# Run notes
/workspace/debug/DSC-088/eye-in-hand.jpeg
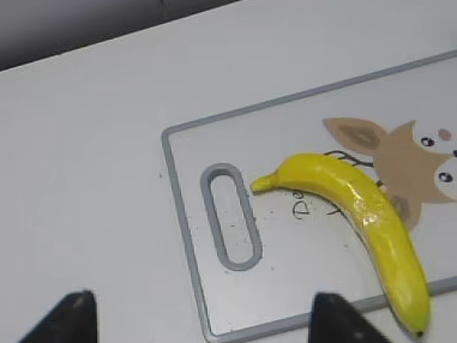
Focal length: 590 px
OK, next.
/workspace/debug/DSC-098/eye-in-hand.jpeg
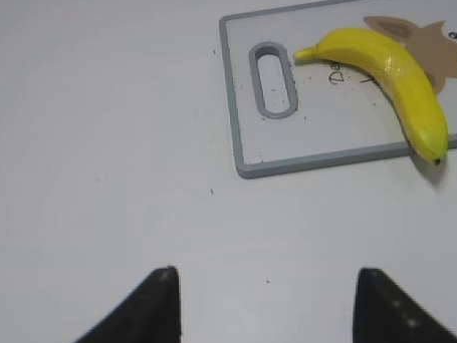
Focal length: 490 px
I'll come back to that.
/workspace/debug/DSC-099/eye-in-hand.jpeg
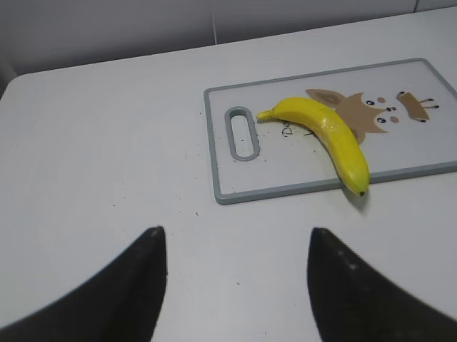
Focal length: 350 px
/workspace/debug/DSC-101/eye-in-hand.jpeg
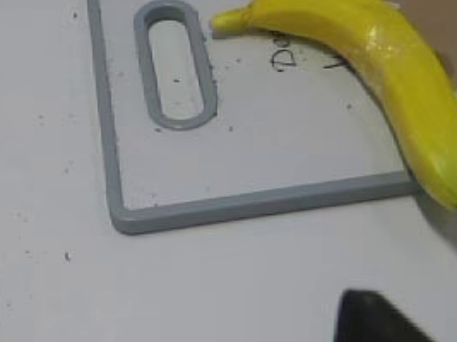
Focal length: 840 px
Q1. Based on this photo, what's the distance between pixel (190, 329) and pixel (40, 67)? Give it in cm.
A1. 20.2 centimeters.

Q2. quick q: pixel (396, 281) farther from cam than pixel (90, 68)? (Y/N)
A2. N.

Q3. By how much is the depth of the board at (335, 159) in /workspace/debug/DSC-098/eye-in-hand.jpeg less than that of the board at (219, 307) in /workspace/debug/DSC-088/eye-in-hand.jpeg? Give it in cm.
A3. 7.9 centimeters.

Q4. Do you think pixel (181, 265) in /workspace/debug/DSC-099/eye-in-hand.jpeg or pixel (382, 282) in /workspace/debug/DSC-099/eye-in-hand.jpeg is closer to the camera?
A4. Pixel (382, 282) in /workspace/debug/DSC-099/eye-in-hand.jpeg.

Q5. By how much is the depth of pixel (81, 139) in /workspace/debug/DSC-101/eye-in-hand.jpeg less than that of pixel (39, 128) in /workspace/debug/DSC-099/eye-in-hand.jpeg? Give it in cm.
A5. 9.1 centimeters.

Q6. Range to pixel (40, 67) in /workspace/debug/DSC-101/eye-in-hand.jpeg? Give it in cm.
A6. 50.5 centimeters.

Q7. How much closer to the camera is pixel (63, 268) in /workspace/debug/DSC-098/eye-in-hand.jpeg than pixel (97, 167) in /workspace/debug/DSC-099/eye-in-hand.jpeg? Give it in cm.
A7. 7.7 centimeters.

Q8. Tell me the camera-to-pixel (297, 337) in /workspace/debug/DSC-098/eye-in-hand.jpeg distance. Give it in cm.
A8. 34.8 centimeters.

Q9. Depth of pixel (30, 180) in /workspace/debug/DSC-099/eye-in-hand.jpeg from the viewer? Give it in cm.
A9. 48.4 centimeters.

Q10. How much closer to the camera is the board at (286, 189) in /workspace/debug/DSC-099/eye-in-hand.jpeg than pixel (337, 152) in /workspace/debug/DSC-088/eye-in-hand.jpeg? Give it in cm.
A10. 14.4 centimeters.

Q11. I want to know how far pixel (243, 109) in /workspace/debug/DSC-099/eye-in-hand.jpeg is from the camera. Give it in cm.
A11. 53.5 centimeters.

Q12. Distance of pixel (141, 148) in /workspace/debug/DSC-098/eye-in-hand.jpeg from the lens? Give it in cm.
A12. 47.7 centimeters.

